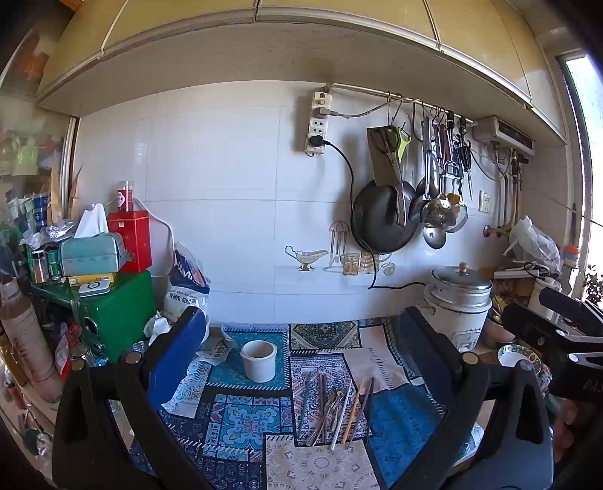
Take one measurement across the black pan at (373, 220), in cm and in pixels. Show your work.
Real size ~ 14.2 cm
Opposite edges: (354, 234), (395, 208)
Size in pixels = sqrt((395 - 354)**2 + (234 - 208)**2) = 49 px
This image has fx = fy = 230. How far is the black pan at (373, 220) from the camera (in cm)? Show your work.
Depth = focal length * real size / size in pixels = 230 * 14.2 / 49 = 66.7 cm
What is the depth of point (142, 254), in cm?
60.8
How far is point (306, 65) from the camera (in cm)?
48.7
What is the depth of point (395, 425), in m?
0.379
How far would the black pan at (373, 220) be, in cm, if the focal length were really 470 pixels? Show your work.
Depth = focal length * real size / size in pixels = 470 * 14.2 / 49 = 136.2 cm
